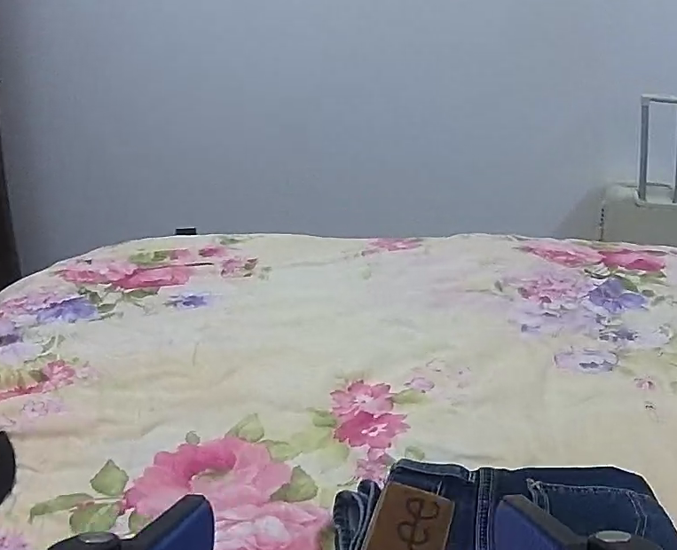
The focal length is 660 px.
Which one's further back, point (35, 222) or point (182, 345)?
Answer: point (35, 222)
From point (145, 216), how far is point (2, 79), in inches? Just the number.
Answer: 33.5
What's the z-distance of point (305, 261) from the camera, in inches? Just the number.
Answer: 45.7
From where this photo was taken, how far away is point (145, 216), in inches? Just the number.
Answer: 95.1
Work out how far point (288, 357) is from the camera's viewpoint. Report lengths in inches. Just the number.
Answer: 31.2
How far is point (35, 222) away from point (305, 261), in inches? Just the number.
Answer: 69.6
